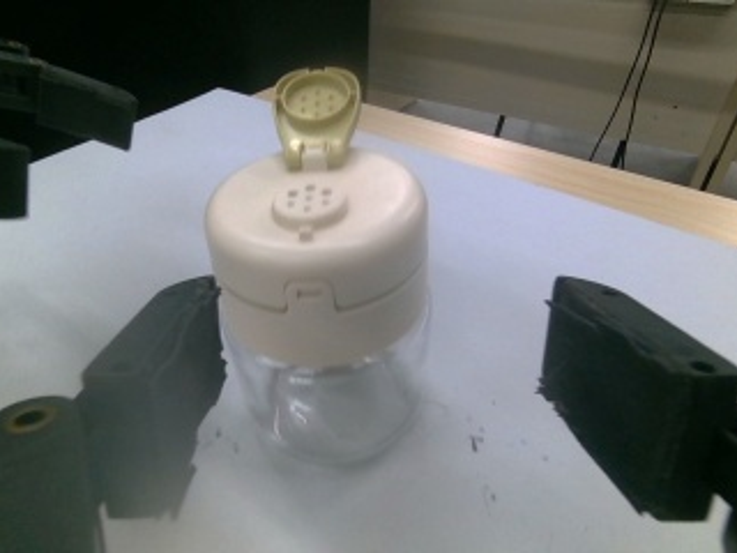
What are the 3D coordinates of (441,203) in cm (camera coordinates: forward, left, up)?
(37.5, -5.3, 5.4)

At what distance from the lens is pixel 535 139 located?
6.087ft

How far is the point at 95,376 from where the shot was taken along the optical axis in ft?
0.21

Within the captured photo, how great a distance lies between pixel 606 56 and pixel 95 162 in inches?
50.48

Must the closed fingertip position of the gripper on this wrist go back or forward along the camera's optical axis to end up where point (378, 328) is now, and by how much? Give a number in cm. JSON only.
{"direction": "forward", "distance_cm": 5.3}

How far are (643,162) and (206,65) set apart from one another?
1377 mm

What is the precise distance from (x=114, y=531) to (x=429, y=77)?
158.8 centimetres

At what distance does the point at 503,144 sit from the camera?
49.6 centimetres

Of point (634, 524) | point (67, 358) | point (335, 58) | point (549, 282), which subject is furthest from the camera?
point (335, 58)

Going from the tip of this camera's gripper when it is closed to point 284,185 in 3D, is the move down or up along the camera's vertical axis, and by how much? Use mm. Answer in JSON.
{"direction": "up", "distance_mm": 37}

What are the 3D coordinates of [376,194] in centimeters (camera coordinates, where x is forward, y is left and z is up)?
(16.3, -0.2, 2.7)

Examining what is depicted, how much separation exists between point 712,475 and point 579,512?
5.88 inches

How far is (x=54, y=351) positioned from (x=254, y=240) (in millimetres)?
194

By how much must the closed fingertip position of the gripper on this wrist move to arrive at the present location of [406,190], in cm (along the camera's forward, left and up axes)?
(5.3, -1.0, 3.5)

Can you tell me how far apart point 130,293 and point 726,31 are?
1396mm

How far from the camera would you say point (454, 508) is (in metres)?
0.20

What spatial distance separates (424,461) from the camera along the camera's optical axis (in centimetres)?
21.8

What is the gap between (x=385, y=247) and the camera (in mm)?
153

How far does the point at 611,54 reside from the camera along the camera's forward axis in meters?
1.29

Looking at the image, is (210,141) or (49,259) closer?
(49,259)

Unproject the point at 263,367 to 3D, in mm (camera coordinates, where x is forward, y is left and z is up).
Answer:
(181, 38, -33)

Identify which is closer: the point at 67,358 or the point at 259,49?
the point at 67,358

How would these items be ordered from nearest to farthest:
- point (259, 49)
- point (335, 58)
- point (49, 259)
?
point (49, 259)
point (259, 49)
point (335, 58)

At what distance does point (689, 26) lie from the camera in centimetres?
118.8

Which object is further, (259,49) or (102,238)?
(259,49)

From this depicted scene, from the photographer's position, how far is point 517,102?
1.48 m

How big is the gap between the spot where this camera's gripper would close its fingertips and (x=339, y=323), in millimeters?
48
